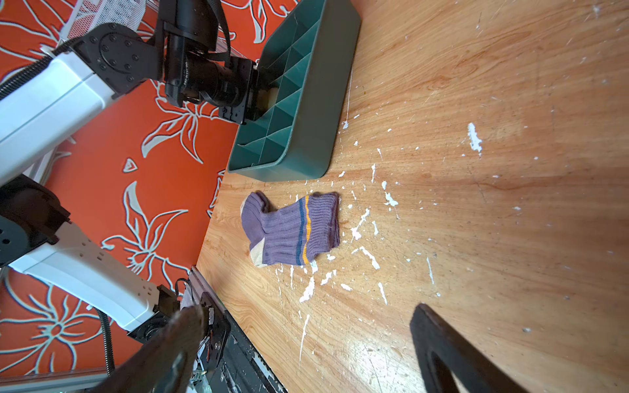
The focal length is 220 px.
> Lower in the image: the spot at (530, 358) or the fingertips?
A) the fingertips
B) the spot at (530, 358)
B
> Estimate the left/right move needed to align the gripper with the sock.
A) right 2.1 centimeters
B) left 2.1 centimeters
B
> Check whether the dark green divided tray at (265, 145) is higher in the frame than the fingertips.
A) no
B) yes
B
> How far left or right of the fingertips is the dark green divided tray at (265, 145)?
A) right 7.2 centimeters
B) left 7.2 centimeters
B
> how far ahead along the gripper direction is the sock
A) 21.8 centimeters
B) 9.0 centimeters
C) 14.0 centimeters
A
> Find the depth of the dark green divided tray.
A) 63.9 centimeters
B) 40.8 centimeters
B
